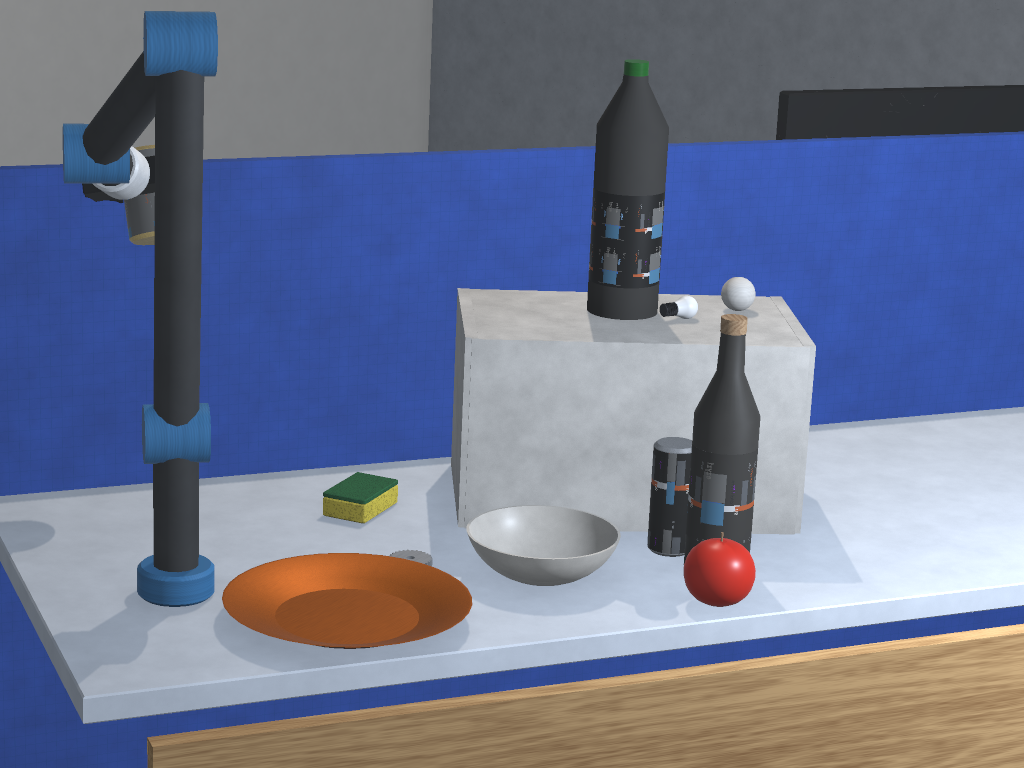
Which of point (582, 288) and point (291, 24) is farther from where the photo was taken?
point (291, 24)

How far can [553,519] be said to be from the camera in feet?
8.79

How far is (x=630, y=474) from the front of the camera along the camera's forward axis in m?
2.74

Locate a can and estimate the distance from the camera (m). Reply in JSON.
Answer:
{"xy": [669, 496], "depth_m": 2.658}

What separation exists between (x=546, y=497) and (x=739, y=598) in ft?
1.06

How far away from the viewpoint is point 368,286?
9.854 feet

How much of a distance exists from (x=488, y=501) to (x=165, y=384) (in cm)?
49.3

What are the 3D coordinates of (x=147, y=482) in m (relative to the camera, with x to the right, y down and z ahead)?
(-0.474, 0.128, 2.964)

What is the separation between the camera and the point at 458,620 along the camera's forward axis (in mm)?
2406

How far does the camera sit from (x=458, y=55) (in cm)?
672.3

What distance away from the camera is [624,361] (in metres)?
2.70

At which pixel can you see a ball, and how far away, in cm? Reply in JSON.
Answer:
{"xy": [738, 293], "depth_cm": 283.2}

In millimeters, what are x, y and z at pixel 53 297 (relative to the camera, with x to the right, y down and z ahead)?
(-573, -108, 2846)

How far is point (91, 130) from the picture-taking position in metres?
2.42

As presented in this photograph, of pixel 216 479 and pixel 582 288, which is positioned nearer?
pixel 216 479

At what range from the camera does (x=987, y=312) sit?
3.39 metres

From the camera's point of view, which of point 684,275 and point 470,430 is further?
point 684,275

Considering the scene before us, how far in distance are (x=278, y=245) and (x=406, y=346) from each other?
233 millimetres

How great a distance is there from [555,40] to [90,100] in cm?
135.7
